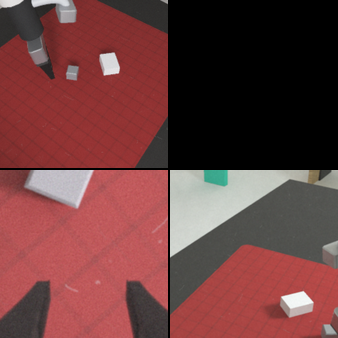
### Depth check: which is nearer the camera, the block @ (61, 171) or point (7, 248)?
The block @ (61, 171)

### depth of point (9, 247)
0.152 metres

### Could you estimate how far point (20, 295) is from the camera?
0.157 metres

